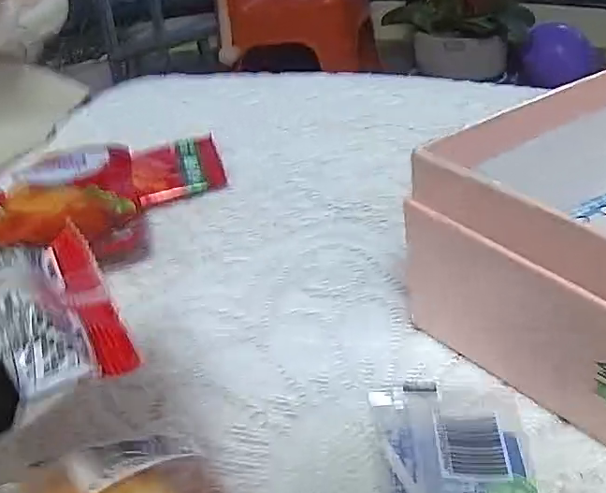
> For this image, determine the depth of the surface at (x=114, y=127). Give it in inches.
About 17.6 in.
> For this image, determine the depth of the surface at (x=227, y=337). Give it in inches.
About 9.6 in.
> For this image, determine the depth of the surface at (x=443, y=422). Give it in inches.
About 7.5 in.
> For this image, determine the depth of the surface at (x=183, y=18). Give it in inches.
About 91.5 in.
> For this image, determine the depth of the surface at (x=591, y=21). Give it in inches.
About 73.1 in.
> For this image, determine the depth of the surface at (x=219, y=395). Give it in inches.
About 8.7 in.
